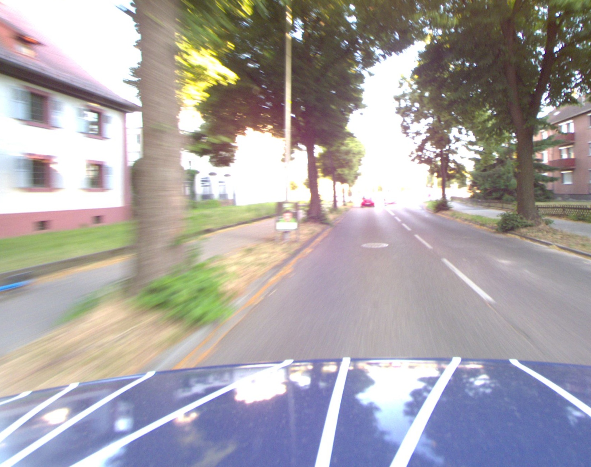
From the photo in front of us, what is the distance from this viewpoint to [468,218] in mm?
16882

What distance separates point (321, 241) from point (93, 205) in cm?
1454

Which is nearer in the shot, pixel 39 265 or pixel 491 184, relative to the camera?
pixel 39 265

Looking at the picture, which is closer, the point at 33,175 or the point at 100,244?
the point at 100,244

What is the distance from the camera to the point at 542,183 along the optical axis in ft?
106

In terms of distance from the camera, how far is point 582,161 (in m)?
28.6

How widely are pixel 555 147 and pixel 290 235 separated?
38.3m

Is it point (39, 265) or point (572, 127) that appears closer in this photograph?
point (39, 265)

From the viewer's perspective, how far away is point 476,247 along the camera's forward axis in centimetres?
922

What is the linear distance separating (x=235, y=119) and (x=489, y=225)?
12.3m

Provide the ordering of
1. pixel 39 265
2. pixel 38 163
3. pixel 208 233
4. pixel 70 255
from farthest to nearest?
pixel 38 163, pixel 208 233, pixel 70 255, pixel 39 265

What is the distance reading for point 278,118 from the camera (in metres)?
13.9

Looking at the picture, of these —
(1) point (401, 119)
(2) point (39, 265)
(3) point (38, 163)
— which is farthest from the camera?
(1) point (401, 119)

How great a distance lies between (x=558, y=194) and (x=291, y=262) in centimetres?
4027

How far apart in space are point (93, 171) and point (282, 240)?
16.9 m

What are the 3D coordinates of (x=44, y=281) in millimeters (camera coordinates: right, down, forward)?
(-4551, 825, 7084)

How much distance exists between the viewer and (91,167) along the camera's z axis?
2199cm

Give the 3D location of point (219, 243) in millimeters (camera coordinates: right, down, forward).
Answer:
(-2380, 263, 11476)

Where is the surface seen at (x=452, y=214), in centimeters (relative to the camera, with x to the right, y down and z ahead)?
(1042, -122, 2001)

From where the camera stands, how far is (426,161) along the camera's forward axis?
23.4 metres

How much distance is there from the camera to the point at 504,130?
10.6 m

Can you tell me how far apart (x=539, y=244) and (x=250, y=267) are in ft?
27.5

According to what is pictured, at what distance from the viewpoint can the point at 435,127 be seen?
19.7 metres
